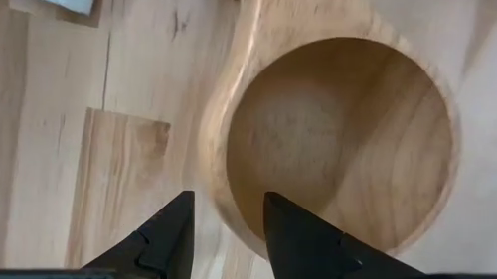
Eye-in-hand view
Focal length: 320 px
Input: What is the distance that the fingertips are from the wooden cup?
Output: Something like 70 millimeters.
